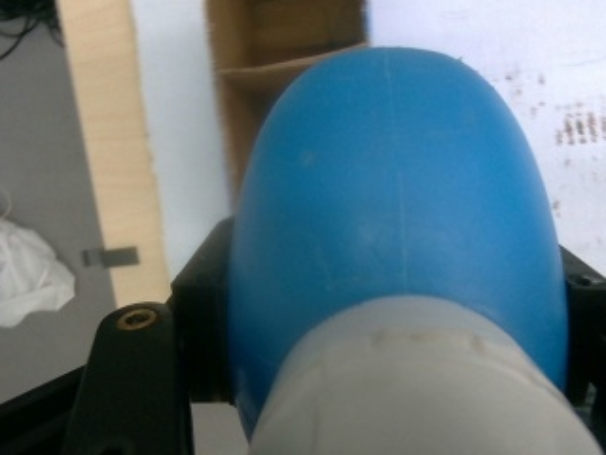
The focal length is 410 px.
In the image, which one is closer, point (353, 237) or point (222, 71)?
point (353, 237)

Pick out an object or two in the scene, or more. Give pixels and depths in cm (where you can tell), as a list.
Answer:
- bottle (396, 200): 6.8 cm
- box (290, 57)

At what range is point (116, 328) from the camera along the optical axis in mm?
71

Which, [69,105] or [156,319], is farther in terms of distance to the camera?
[69,105]

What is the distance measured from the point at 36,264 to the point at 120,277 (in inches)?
34.28

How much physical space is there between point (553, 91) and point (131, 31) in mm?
429

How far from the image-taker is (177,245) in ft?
1.501

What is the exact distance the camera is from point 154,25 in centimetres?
42.3

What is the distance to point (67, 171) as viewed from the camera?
1.148 m

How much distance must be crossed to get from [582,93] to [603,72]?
2.7 cm

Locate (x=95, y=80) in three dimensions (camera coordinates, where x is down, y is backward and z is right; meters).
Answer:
(-0.156, -0.445, -0.219)

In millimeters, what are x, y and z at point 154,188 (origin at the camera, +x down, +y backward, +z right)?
(-42, -459, -162)

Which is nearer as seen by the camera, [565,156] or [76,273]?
[565,156]

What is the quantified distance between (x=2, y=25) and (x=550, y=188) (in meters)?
1.350

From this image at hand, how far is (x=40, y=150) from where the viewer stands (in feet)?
3.765

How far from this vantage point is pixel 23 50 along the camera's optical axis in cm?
111.8

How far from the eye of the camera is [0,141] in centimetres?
115.5

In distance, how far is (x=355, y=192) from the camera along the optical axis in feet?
0.227
